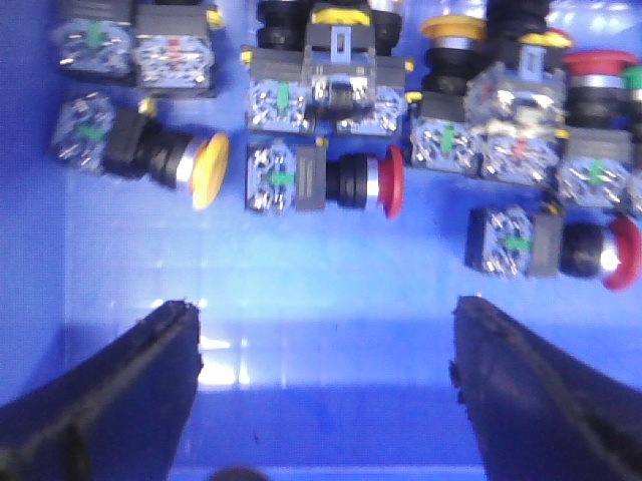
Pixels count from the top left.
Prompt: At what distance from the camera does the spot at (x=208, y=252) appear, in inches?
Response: Somewhere near 10.5 in.

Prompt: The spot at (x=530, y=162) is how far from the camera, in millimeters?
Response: Its depth is about 249 mm.

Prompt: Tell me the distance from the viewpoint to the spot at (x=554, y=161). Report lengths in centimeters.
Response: 25.1 cm or so.

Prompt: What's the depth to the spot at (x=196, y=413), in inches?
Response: 10.5 in, roughly.

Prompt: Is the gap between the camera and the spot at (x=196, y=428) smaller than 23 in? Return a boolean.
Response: true

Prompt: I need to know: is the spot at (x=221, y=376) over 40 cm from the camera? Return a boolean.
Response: false

